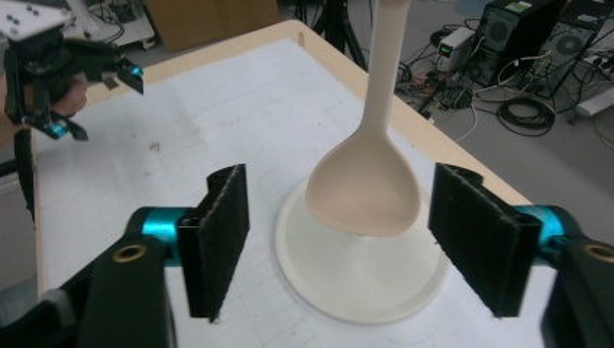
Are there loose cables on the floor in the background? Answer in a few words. Yes, there are.
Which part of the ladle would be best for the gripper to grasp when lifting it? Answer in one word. Handle
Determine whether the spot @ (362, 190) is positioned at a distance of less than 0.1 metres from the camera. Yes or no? No.
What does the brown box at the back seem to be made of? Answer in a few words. Cardboard
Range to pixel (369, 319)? The estimated depth of pixel (369, 319) from the camera is 0.31 metres.
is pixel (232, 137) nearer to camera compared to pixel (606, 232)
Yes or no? Yes.
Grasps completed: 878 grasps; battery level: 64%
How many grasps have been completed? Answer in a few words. 878 grasps
